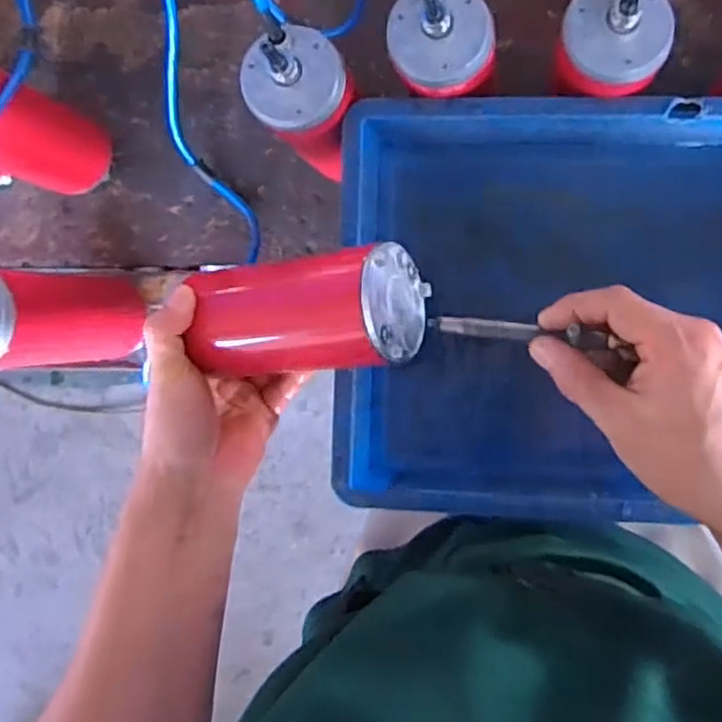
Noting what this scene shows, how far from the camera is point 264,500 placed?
5.055ft

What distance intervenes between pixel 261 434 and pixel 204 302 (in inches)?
4.18

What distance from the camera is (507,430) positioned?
584 millimetres

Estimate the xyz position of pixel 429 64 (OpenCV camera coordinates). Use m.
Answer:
(0.049, -0.208, 0.444)

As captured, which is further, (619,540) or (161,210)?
(161,210)

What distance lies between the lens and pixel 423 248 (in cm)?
58.5

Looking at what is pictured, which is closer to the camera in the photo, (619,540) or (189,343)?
(189,343)

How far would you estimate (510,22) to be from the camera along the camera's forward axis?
0.590 metres

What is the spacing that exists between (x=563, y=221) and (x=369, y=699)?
410mm

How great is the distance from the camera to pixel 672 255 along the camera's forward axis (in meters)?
0.542

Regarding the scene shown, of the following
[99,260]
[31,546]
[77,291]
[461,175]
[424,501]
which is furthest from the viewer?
[31,546]

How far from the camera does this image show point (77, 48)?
68.5cm

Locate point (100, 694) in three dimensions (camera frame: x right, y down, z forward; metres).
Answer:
(-0.141, 0.183, 0.423)

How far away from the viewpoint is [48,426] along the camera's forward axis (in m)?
1.607

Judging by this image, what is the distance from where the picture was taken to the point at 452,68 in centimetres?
44.2

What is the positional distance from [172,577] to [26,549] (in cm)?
131.8

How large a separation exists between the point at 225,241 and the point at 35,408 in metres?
1.101

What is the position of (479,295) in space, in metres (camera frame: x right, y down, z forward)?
(0.112, -0.063, 0.600)

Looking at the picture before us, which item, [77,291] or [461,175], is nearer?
[461,175]

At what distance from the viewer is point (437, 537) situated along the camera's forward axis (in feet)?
1.843

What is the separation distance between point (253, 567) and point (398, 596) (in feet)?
3.968

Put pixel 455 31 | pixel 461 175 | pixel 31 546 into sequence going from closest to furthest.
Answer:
1. pixel 455 31
2. pixel 461 175
3. pixel 31 546

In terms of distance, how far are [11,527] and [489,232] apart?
140.2 cm
